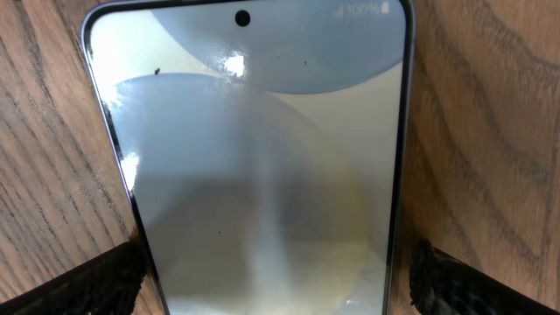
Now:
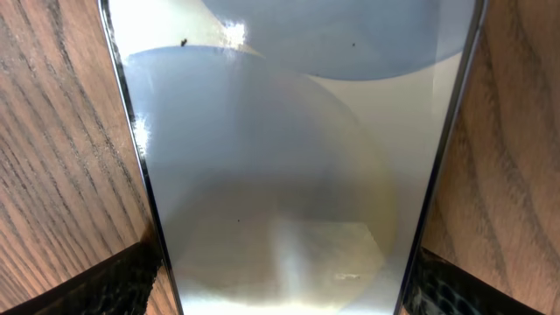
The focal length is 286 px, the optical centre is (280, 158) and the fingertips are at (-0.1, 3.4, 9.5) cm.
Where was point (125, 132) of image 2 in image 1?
[102, 156]
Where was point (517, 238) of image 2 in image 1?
[486, 234]
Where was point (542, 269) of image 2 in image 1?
[517, 265]
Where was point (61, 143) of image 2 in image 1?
[45, 170]
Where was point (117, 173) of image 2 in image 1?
[98, 196]
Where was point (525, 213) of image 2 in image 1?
[488, 208]
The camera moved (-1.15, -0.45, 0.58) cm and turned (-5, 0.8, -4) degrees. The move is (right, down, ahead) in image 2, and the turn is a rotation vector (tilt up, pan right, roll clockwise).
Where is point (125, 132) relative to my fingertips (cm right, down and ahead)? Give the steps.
In image 1: (102, 156)
Lens distortion: small
With the camera's turn undone = (102, 156) rotated by (5, -0.8, 4) degrees = (97, 118)
Shift in x = 97 − 125 = -28 px
Pixels from centre = 97 − 280 = -183 px
Depth = (focal length × move right − pixels from centre × move ahead) / shift = (286 × (-1.15) − (-183) × 0.58) / (-28) = (-328.9 − (-106.14)) / (-28) = -222.76 / (-28) = 8.0 cm
Right of the camera = (x − centre x) × depth / focal length = (125 − 280) × 8.0 / 286 = -4.3 cm
Down from the camera = (y − centre y) × depth / focal length = (132 − 158) × 8.0 / 286 = -0.7 cm
Offset = (right, down, depth) − fingertips = (-4.3, -0.7, 8.0) − (-0.1, 3.4, 9.5) = (-4.2, -4.1, -1.5) cm
Between the fingers? no
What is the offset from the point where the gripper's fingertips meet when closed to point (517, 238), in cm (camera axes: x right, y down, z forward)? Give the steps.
In image 1: (486, 234)
Lens distortion: small
With the camera's turn undone = (486, 234) rotated by (5, -0.8, 4) degrees = (471, 221)
Shift in x = 471 − 517 = -46 px
Pixels from centre = 471 − 280 = 191 px
Depth = (focal length × move right − pixels from centre × move ahead) / shift = (286 × (-1.15) − 191 × 0.58) / (-46) = (-328.9 − 110.78) / (-46) = -439.68 / (-46) = 9.6 cm
Right of the camera ≈ 8.1 cm
Down from the camera ≈ 2.7 cm
Offset = (right, down, depth) − fingertips = (8.1, 2.7, 9.6) − (-0.1, 3.4, 9.5) = (8.2, -0.7, 0.1) cm
Between the fingers? no
